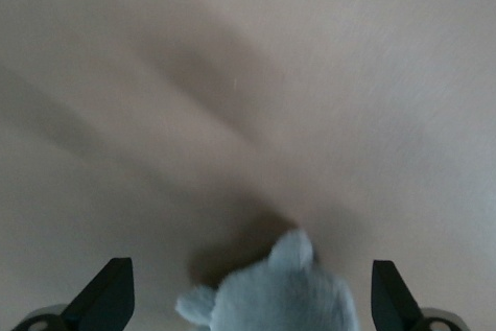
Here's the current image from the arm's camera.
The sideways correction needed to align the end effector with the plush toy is 9mm right.
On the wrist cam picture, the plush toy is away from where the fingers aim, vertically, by 31mm down.
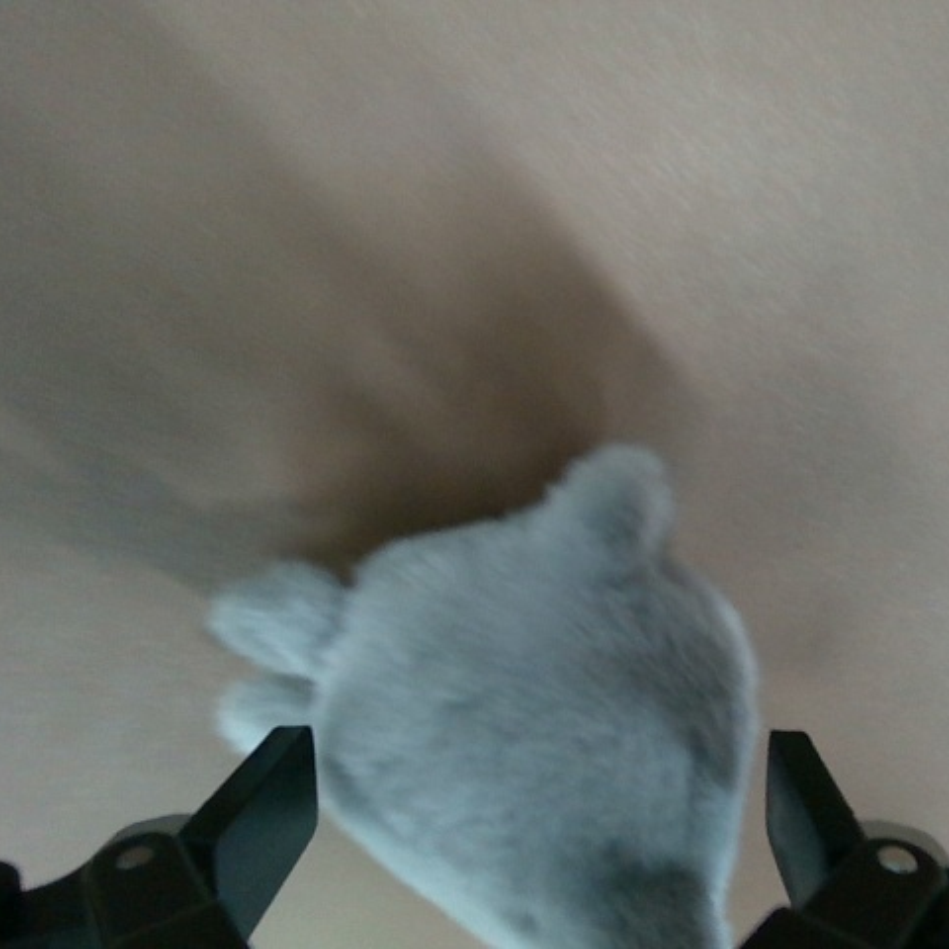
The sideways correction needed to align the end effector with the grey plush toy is 3mm left.
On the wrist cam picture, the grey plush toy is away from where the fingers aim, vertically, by 23mm up.
